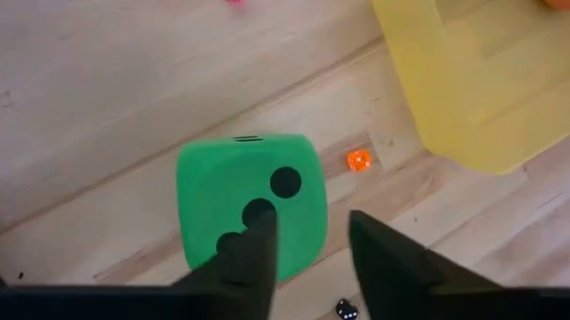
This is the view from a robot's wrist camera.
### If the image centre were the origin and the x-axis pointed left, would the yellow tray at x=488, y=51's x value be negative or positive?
negative

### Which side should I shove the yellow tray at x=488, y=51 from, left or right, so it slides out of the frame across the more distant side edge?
right

